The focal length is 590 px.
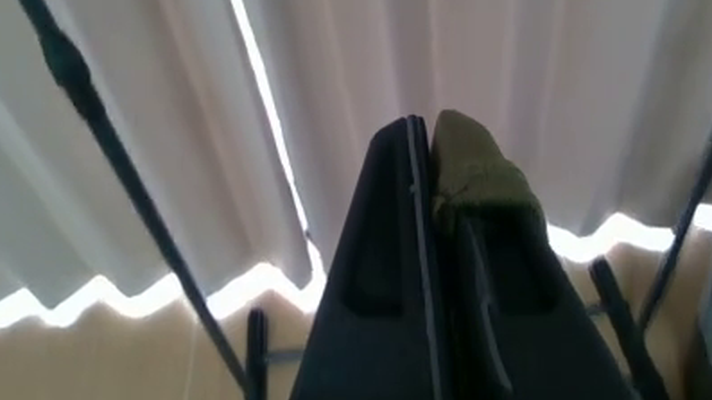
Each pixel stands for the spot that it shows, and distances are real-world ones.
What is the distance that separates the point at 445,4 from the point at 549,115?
0.310 m

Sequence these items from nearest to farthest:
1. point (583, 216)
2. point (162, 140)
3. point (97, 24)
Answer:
point (97, 24) < point (162, 140) < point (583, 216)

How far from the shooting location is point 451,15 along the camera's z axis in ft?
2.883

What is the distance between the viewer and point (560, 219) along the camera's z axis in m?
1.247

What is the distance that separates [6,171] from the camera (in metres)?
1.114

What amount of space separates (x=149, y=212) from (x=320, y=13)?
14.76 inches

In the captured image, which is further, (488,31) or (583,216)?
(583,216)

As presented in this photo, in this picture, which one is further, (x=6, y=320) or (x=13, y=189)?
(x=6, y=320)

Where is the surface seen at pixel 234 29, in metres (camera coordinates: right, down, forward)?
(-0.179, -0.252, 0.863)

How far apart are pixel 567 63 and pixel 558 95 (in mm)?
68

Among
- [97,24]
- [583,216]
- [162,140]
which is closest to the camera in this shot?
[97,24]

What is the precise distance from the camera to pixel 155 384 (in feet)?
4.045

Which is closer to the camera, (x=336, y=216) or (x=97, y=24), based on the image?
(x=97, y=24)

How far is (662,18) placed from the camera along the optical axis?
85.8 cm

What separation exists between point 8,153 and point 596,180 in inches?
43.30

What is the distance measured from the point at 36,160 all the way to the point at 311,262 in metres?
0.560

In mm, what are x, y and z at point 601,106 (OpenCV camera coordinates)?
(432, -164, 1007)

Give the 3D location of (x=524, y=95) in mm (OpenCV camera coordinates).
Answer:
(287, -178, 980)

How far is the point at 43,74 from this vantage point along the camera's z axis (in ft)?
3.035

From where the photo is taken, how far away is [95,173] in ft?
3.600

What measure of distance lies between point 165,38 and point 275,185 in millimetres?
330

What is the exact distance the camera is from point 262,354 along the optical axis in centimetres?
122.8

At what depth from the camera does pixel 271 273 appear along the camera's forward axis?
134.6 centimetres
